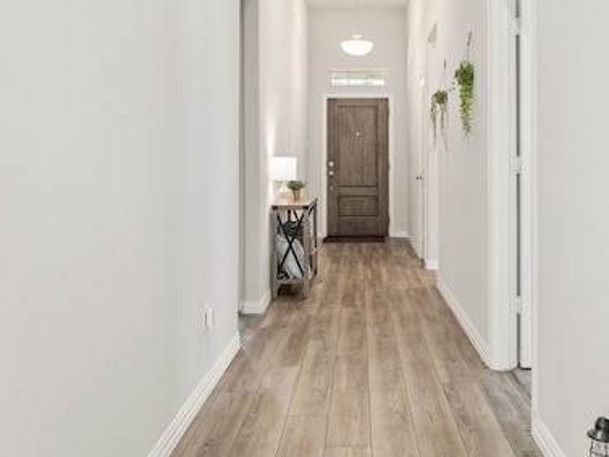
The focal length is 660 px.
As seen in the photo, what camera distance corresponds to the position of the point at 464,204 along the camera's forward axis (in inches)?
168

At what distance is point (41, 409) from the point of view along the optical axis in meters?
1.56

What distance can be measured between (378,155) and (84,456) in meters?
7.77

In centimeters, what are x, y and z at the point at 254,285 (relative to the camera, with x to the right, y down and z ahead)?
(-35, 40, 485)

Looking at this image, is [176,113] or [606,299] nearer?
[606,299]

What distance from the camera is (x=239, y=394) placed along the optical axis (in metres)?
3.19

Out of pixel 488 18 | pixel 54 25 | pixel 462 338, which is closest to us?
pixel 54 25

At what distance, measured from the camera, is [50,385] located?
161 centimetres

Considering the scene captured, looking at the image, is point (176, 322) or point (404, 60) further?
point (404, 60)

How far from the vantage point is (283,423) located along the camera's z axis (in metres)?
2.82

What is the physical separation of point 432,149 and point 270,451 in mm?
4498

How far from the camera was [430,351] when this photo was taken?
151 inches

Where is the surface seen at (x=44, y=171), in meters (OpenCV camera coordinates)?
(-0.58, -0.13, 1.55)

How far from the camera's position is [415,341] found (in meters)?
4.05

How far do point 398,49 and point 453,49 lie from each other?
15.0 ft

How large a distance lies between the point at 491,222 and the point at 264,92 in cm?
230

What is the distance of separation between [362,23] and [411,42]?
117 cm

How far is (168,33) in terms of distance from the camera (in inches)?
99.2

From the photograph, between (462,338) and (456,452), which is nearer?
(456,452)

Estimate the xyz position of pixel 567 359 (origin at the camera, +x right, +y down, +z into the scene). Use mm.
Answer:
(880, 437, 2164)

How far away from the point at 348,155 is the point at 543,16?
6.89 metres

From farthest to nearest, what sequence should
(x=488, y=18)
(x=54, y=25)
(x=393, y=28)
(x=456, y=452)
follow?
(x=393, y=28)
(x=488, y=18)
(x=456, y=452)
(x=54, y=25)

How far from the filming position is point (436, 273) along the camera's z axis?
6.13 metres
